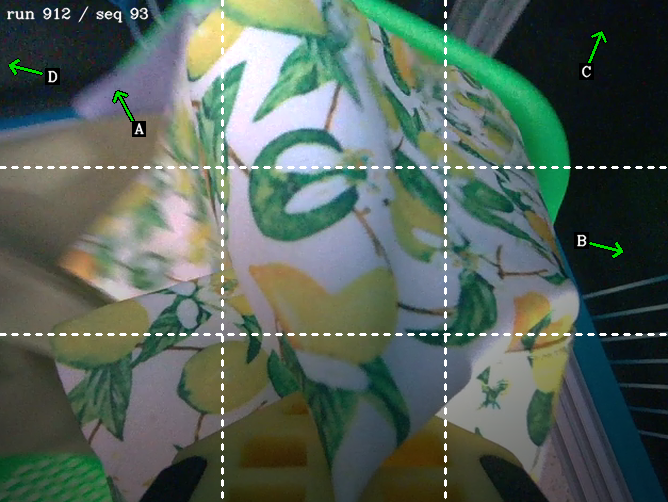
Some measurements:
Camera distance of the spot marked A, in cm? 22
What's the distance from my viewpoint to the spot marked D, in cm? 30
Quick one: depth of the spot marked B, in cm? 29
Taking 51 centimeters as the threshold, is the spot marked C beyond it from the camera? no
